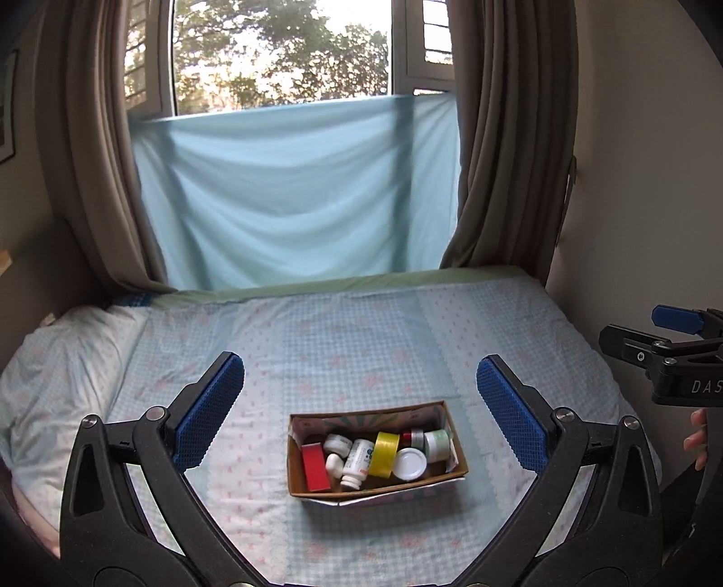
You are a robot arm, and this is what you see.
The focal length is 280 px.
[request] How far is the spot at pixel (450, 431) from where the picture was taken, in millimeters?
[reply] 460 mm
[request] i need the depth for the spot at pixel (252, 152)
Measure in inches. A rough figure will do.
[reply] 35 in
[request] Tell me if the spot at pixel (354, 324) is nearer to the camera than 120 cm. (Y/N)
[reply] Y
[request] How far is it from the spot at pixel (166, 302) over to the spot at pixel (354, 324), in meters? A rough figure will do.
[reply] 0.73 m
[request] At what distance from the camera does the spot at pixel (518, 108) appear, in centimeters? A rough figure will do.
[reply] 69 cm
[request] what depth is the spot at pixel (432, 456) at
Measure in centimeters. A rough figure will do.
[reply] 45 cm
